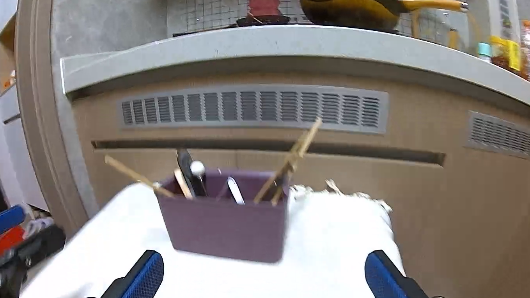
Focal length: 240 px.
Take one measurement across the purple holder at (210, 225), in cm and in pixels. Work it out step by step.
Real size ≈ 13.0 cm
Edge pixels: (217, 255), (224, 170)
Apparent size = √((224 − 217)² + (255 − 170)²) = 85 px
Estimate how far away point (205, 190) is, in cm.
37.6
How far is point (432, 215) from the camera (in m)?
0.45
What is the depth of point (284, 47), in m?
0.35
